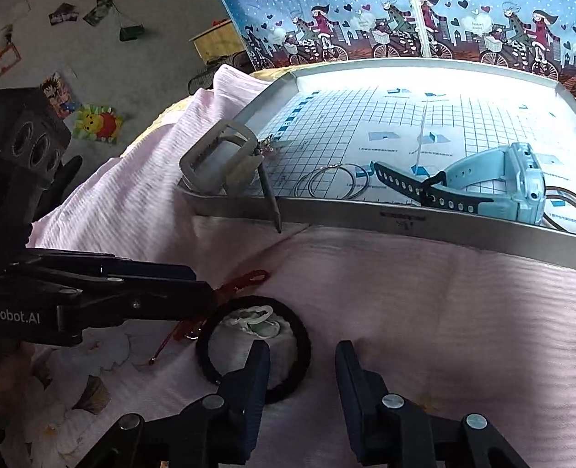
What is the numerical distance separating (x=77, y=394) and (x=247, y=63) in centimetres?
140.2

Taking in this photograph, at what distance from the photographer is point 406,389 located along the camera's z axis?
9.5 cm

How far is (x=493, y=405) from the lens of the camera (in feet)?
0.242

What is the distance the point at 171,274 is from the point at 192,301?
0.050 m

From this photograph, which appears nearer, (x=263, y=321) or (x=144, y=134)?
(x=263, y=321)

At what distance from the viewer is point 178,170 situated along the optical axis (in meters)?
0.284

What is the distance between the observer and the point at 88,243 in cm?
22.4

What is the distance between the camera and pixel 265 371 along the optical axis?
99 millimetres

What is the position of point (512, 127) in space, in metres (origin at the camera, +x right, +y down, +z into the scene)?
(0.196, -0.106, 0.180)

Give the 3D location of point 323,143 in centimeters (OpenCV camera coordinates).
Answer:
(3.1, -8.1, 24.1)

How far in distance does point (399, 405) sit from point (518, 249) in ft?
0.361

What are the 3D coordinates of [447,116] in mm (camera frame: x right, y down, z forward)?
(143, -115, 215)

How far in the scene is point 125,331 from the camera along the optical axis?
14.6 cm

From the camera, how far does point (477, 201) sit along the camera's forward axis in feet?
0.393

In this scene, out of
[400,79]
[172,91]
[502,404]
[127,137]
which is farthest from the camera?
[172,91]

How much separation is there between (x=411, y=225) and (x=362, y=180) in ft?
0.211

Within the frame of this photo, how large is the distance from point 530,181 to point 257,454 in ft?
0.564

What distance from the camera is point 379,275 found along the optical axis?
137 millimetres

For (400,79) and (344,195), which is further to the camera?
(400,79)

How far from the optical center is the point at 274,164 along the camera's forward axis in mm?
247

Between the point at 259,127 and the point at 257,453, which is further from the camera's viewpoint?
the point at 259,127

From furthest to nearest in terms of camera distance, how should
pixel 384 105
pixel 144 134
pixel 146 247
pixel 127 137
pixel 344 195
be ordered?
pixel 127 137, pixel 144 134, pixel 384 105, pixel 146 247, pixel 344 195

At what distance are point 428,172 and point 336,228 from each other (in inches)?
3.13
